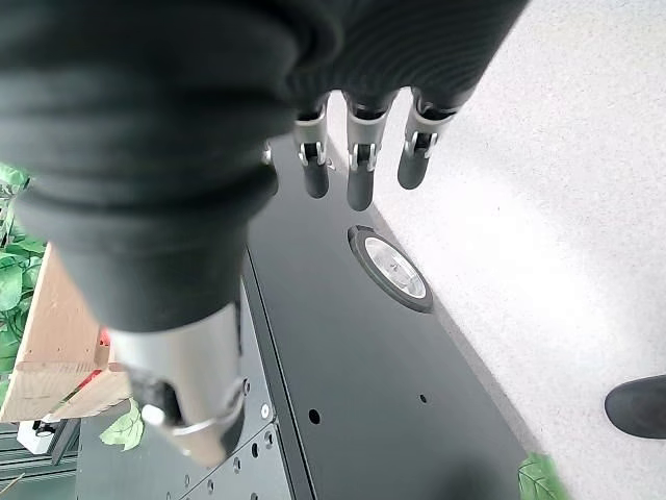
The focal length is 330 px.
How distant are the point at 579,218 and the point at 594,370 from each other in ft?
0.738

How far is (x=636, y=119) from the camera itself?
1.574 ft

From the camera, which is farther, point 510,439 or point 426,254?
point 426,254

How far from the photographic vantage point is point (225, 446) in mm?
89

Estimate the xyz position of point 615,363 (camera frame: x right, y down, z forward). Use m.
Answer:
(0.403, 0.131, 0.445)

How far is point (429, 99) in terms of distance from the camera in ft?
0.337

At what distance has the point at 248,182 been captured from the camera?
0.059 meters

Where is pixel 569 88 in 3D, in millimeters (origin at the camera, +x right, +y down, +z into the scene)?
(422, -298, 550)

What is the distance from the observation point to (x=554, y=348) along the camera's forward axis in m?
0.496

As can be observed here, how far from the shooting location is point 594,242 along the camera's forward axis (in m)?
0.489

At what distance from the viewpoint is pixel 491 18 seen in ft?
0.209

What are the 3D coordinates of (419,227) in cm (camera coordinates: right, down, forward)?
(21.8, -8.2, 70.2)

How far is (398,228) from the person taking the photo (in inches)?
29.48

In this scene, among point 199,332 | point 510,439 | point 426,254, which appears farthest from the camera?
point 426,254

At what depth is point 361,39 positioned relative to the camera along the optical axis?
6.3 centimetres

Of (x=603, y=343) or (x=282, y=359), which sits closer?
(x=282, y=359)

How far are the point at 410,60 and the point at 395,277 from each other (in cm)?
52.9

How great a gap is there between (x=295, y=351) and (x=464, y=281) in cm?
43.8

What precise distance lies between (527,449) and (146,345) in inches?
23.65

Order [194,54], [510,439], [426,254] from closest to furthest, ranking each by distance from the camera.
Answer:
[194,54], [510,439], [426,254]

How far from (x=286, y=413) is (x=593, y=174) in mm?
577

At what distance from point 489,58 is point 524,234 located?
1.864 ft
